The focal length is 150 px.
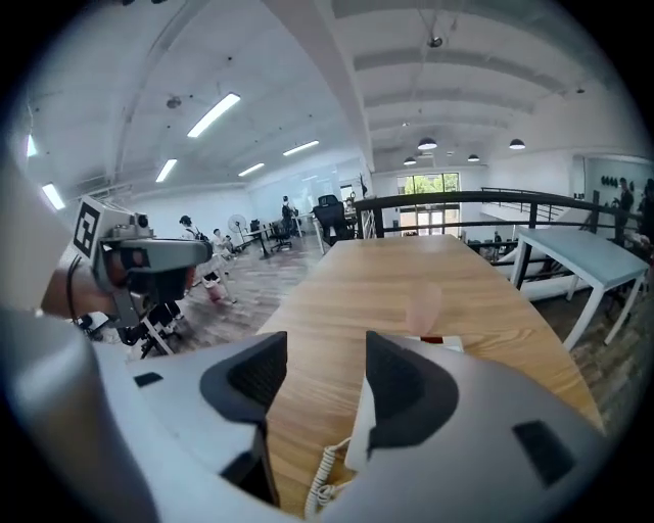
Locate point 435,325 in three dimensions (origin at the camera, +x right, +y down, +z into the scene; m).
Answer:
(0.266, 0.162, 0.313)

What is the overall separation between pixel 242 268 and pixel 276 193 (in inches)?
143.21

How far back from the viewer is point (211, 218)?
15.581 ft

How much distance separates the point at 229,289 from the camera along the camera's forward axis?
194.1 centimetres

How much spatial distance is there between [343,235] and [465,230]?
287.89 inches

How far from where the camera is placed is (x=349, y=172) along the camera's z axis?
16.582ft

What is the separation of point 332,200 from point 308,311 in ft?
6.69

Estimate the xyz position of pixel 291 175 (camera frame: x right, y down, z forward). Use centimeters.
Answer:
(-132.2, -319.1, 539.0)

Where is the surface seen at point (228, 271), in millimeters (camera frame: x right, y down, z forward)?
(-2462, 312, 3493)

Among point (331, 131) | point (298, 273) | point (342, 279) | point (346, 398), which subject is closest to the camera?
point (346, 398)

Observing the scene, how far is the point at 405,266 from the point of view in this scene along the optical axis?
61.3 centimetres

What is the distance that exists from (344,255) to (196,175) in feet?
20.57

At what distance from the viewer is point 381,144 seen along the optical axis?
5.53 m

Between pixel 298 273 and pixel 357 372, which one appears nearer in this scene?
pixel 357 372

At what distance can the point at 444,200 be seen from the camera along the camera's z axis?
92.4 cm

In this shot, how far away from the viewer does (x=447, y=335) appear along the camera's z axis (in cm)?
27.6

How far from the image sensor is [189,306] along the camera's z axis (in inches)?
82.86

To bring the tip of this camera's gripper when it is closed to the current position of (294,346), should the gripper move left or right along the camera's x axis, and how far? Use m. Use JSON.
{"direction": "left", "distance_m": 0.071}

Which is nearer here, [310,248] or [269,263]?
[269,263]

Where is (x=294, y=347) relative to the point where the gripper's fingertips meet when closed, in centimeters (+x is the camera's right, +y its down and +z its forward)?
(-7.0, 16.4, 23.5)

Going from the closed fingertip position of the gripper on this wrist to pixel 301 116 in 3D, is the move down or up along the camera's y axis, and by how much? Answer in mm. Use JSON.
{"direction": "up", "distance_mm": 4029}

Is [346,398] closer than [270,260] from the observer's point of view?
Yes

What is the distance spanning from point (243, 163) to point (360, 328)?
23.595ft

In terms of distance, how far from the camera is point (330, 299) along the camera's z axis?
19.92 inches

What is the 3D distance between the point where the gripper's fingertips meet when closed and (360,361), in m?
0.25

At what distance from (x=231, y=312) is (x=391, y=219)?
7711 mm

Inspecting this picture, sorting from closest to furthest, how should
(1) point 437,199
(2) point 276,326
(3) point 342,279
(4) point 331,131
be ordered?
(2) point 276,326 < (3) point 342,279 < (1) point 437,199 < (4) point 331,131
